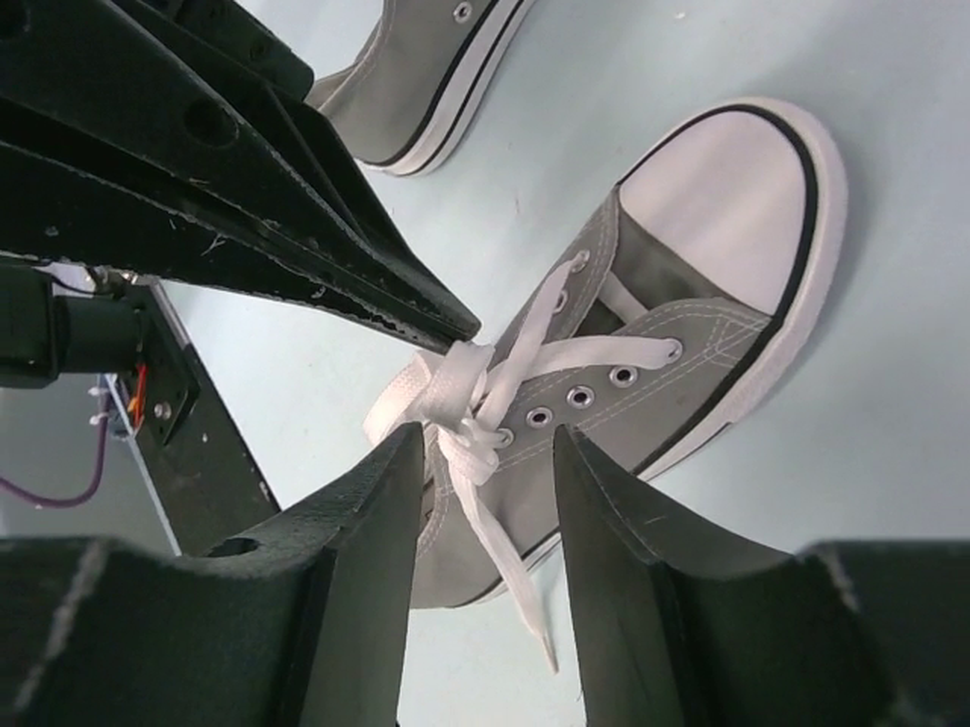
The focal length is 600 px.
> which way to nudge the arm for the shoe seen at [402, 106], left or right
Left.
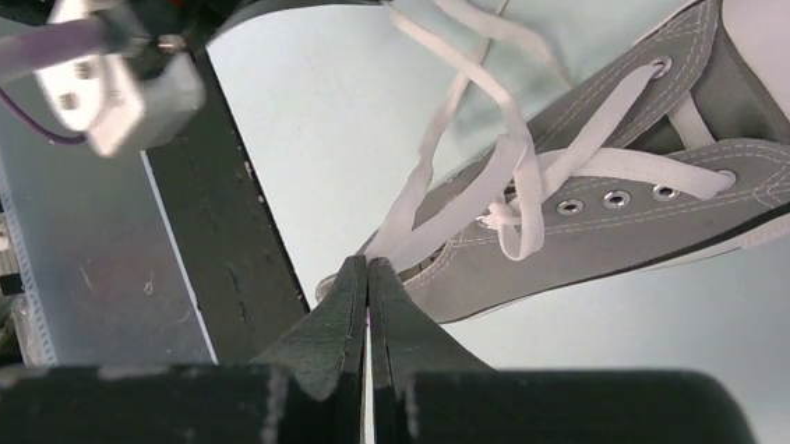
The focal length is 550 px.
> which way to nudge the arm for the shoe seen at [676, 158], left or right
Right.
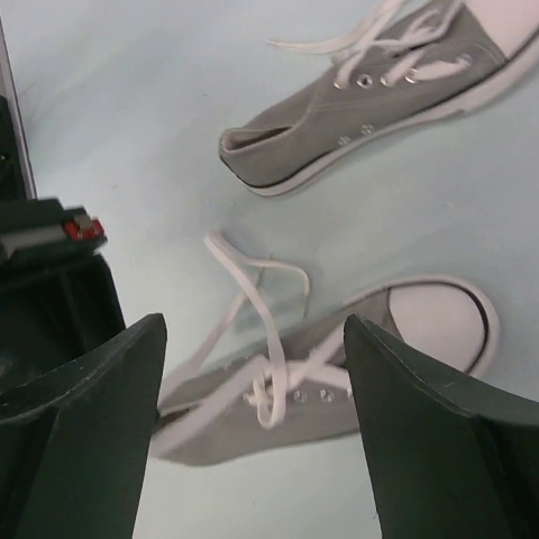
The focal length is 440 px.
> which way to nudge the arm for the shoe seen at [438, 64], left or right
Right.
